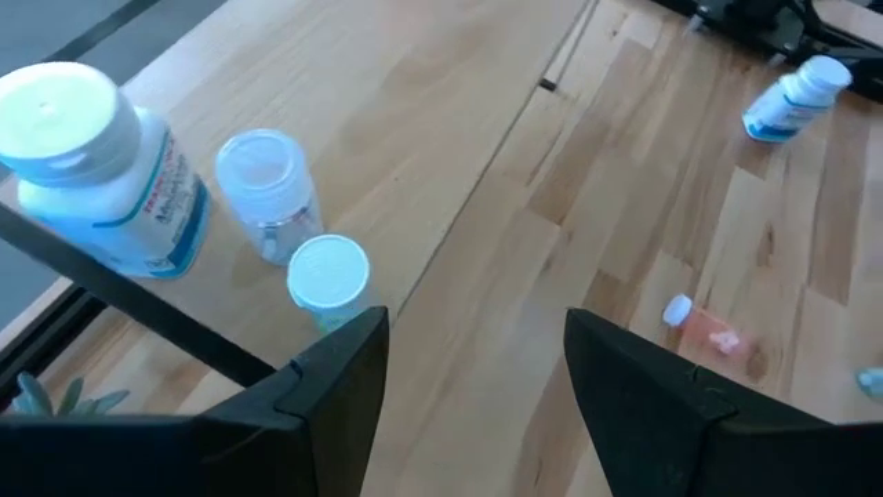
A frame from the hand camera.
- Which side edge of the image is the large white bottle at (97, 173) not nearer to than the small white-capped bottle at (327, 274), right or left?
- right
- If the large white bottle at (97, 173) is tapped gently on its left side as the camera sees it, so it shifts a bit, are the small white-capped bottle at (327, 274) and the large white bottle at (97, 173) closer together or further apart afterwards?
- closer together
